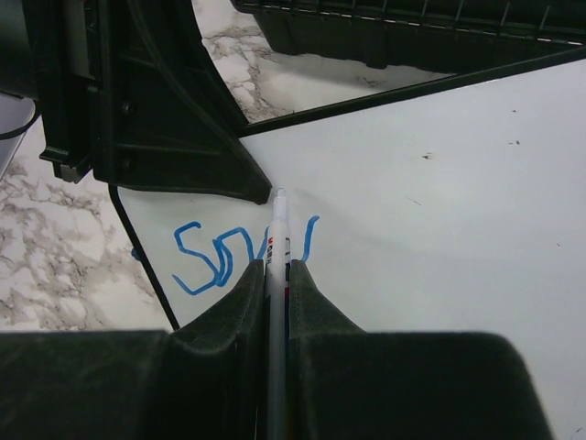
Question: Find the distance between point (371, 249) and the camera. [inches] A rough figure will do. Write numbers in words.
Answer: Eight inches.

Question: how far away is point (148, 203) from the camera in this shot
[inches] A rough figure will do. Write numbers in words.
Answer: Eight inches.

Question: Which one is closer to the lens, point (422, 238) or point (86, 320), in this image?
Answer: Point (422, 238).

Question: Which of point (406, 252) and point (58, 320) is the camera farther from?
Answer: Point (58, 320).

Question: From where this photo was taken, how far away is point (557, 406)? [inches] A rough figure will do. Write numbers in words.
Answer: Nine inches.

